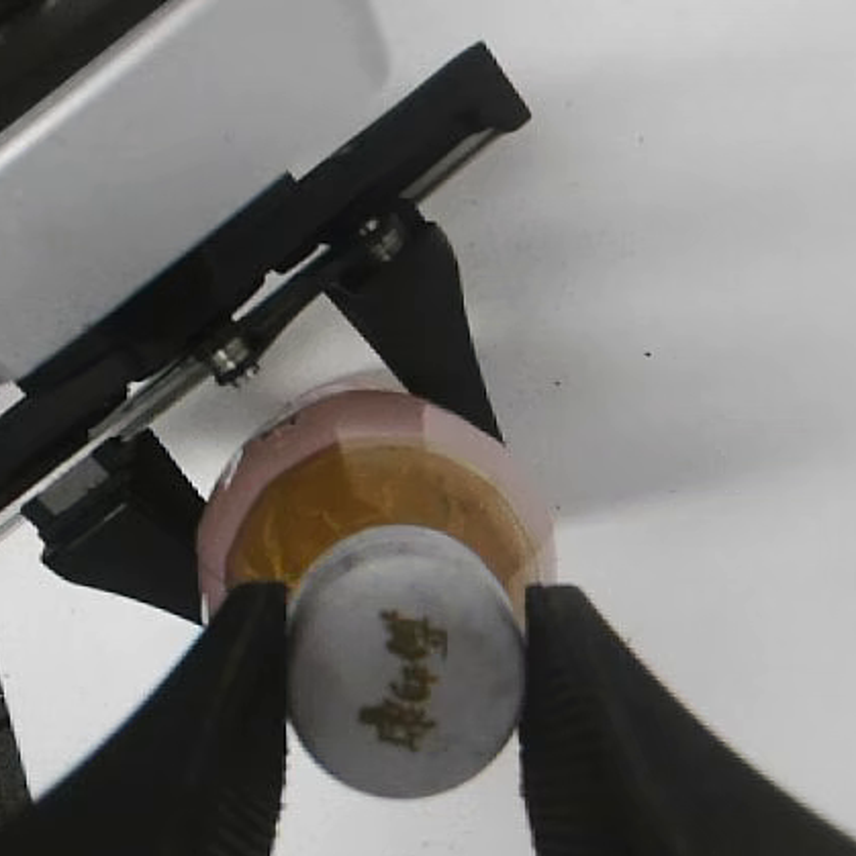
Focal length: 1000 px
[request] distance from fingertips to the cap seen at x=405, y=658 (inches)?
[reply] 0.6 inches.
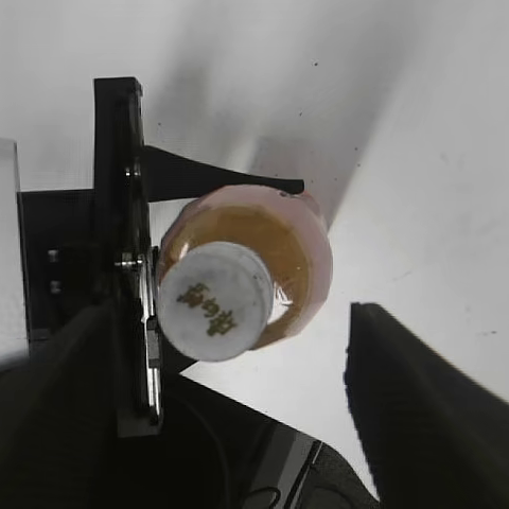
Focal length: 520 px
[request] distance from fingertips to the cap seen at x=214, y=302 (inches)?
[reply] 0.4 inches.
